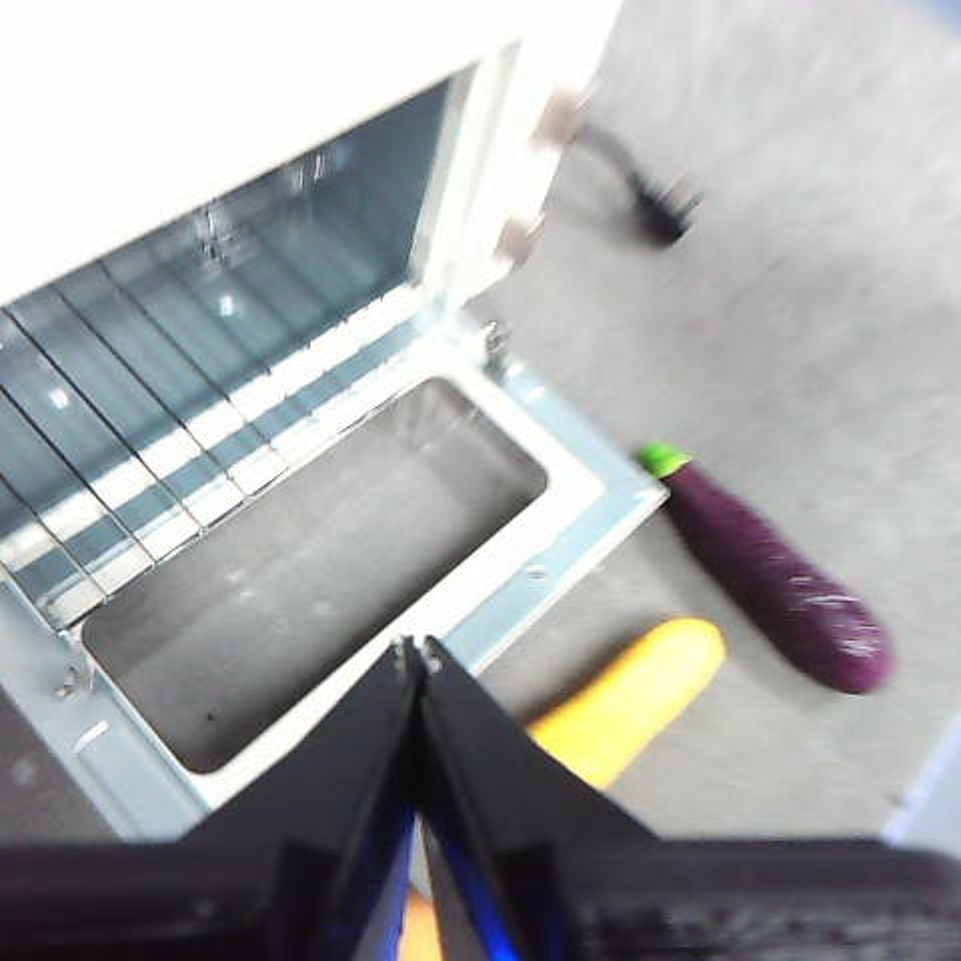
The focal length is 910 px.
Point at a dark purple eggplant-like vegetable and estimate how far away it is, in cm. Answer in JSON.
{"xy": [815, 621], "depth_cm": 44.7}
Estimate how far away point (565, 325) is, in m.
0.568
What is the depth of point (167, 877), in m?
0.054
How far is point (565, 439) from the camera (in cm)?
47.2
